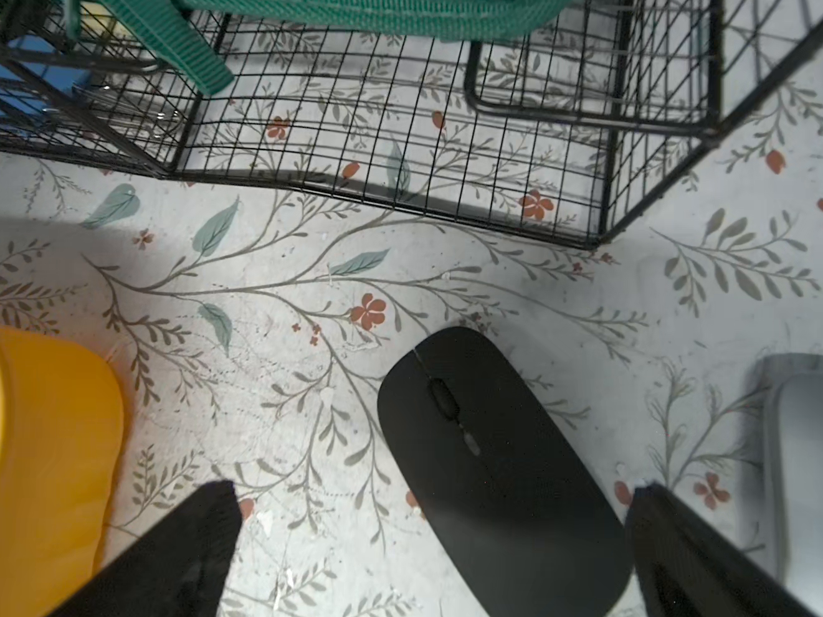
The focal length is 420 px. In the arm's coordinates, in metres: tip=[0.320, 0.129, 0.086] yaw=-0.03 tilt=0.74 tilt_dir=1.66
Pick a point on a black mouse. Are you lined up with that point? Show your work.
Black mouse: pixel (511, 498)
Where the gripper would land if it went straight down: (457, 461)
Error right in the picture ≈ 0.019 m
Error up in the picture ≈ -0.011 m
Picture right, in the arm's axes = (cos(yaw), sin(yaw)) = (cos(-0.03), sin(-0.03)) = (1.000, -0.030)
Picture up, in the arm's axes = (-sin(yaw), cos(yaw)) = (0.030, 1.000)
Move = error right × picture right + error up × picture up = 0.019 × (1.000, -0.030) + (-0.011) × (0.030, 1.000) = (0.019, -0.012) m
Goal = tip + move = (0.320, 0.129) + (0.019, -0.012) = (0.339, 0.117) m
Length of the move = √(0.019² + (-0.012)²) = 0.022 m
Lined up (within 0.02 m)? 0.022 ≥ 0.02, so no
